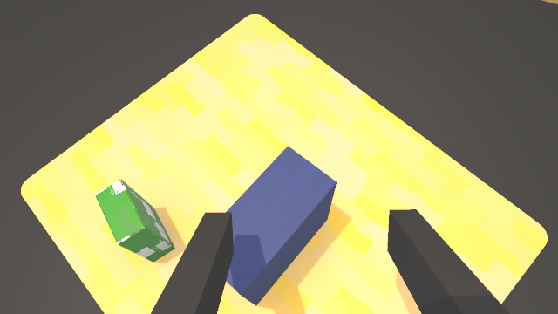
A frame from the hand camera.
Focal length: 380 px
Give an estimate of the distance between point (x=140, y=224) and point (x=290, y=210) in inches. 3.6 inches
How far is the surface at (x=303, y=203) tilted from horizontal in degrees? 0 degrees
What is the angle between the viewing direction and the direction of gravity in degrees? 25 degrees
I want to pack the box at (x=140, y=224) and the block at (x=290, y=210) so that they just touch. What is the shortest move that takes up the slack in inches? 1.5 inches
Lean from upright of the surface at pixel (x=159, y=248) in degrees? 0 degrees
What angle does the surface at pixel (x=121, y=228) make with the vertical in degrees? 90 degrees
